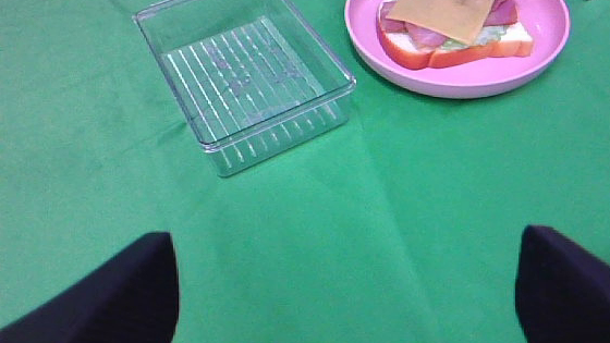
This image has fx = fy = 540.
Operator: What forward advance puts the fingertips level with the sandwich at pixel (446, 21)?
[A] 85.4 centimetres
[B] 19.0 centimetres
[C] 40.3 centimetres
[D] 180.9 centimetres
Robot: C
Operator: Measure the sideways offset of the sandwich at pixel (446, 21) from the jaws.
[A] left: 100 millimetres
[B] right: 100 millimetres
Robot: B
